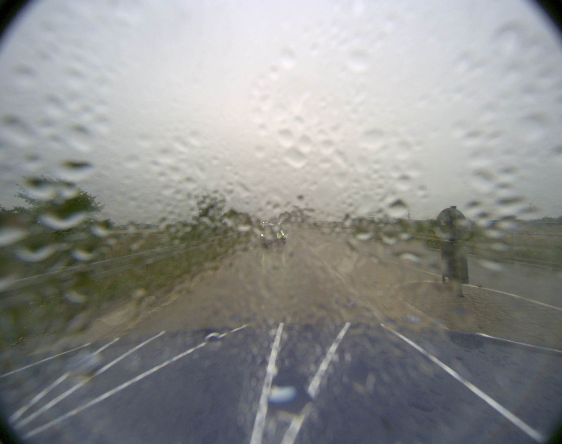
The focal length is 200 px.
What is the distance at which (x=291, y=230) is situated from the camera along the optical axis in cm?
3057

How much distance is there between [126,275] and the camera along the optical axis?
4.11 m

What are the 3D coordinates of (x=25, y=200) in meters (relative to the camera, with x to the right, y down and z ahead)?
(-9.58, -0.87, 7.37)

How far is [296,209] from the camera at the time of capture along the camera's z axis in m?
77.6

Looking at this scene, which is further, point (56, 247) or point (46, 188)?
point (46, 188)

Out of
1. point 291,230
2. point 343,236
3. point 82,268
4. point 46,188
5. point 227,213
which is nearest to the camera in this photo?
point 46,188

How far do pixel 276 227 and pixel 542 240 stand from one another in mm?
15056

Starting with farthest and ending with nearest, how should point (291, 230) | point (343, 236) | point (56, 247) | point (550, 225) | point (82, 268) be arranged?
point (291, 230) > point (343, 236) > point (550, 225) > point (82, 268) > point (56, 247)

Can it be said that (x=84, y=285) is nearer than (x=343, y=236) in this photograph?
Yes

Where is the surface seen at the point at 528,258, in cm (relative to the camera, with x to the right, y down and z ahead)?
(913, 126, 732)

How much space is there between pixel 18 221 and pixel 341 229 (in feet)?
83.5

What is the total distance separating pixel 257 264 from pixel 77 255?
7.05 meters

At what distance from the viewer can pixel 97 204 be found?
826cm

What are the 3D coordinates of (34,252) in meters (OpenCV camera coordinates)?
(-8.75, 1.01, 6.97)

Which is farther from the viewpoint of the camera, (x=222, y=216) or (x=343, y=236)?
(x=222, y=216)

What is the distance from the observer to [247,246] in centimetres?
1346

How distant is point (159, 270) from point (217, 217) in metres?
17.5

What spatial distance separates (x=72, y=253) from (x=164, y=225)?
3.71 metres

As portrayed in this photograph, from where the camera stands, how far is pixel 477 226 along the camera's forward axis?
1254 cm

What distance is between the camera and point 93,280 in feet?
11.3

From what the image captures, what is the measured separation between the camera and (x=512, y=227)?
10854 mm

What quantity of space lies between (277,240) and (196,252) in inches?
270

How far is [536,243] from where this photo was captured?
34.0ft
